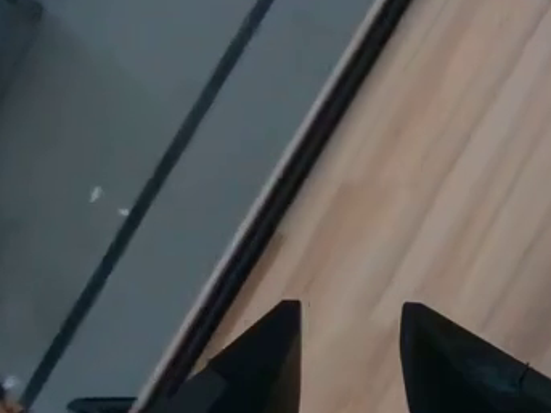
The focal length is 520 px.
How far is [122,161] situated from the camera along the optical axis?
6.491ft

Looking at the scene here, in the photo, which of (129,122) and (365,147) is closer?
(365,147)

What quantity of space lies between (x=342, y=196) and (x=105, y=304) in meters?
1.461

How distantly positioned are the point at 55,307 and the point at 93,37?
117.0 cm

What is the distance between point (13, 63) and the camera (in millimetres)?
2562

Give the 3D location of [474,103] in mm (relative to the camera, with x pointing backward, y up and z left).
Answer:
(-482, 96, -187)

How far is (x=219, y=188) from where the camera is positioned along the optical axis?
171.6 cm

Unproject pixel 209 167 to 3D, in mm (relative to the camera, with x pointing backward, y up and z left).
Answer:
(-1766, 126, 215)

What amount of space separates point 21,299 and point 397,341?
1.878 meters

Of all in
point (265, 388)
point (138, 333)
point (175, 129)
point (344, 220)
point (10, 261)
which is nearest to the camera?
point (265, 388)

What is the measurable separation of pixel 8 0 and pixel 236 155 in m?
1.607

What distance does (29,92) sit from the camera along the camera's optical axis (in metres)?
2.421

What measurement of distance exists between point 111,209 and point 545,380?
6.406ft

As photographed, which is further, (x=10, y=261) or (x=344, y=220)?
(x=10, y=261)

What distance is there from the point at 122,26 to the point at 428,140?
205.6 cm

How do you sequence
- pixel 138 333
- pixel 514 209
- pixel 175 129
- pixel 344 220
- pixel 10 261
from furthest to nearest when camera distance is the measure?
pixel 10 261
pixel 175 129
pixel 138 333
pixel 344 220
pixel 514 209

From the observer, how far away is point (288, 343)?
0.272ft

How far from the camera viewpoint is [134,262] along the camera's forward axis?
178.2cm

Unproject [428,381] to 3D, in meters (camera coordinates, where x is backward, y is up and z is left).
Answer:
(-0.087, -0.031, -0.027)

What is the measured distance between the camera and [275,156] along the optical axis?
5.417 feet

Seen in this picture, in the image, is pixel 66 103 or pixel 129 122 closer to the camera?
pixel 129 122

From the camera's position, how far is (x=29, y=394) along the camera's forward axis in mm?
1807

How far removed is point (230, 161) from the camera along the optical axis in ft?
5.682
